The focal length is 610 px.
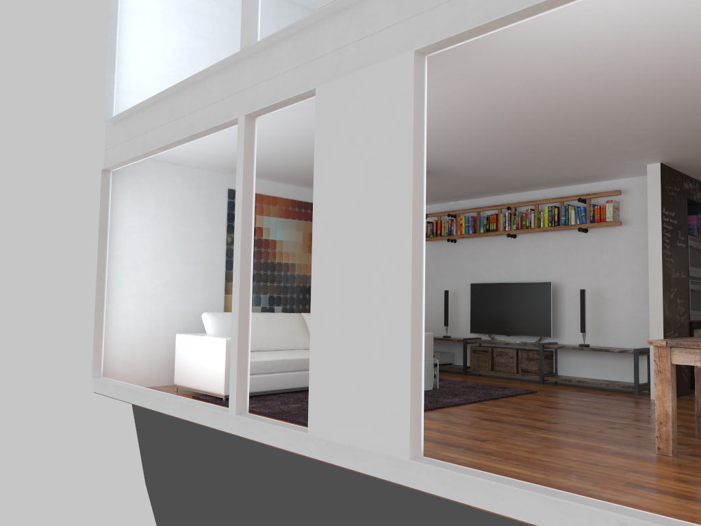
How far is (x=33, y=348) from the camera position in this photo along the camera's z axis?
23.1 ft

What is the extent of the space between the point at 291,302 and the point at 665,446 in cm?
500

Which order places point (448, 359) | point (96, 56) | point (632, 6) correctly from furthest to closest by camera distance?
point (448, 359), point (96, 56), point (632, 6)

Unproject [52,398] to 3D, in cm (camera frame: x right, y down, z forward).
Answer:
(-345, 157, 703)

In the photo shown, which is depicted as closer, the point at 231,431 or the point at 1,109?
the point at 231,431

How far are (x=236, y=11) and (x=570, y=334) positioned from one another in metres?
5.83

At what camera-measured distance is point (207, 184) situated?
7212 millimetres

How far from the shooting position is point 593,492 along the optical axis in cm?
309

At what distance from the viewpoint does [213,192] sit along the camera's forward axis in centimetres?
727

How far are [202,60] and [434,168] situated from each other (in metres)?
3.05

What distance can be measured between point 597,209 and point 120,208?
550 centimetres

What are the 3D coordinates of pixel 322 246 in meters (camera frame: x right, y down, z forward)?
(-0.17, -0.10, 3.60)

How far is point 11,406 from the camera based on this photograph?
6.61m

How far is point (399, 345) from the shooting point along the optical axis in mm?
3107

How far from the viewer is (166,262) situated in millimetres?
6819

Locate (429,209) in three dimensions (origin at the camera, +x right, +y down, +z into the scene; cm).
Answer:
(123, -84, 944)

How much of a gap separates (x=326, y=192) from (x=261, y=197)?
4.28m

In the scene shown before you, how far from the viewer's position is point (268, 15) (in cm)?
794

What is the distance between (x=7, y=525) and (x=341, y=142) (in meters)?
5.28

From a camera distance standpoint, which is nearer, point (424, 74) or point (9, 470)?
point (424, 74)

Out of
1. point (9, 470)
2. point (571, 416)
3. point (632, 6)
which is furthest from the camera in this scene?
point (9, 470)

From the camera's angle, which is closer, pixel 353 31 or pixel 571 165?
pixel 353 31

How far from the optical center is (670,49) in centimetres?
367
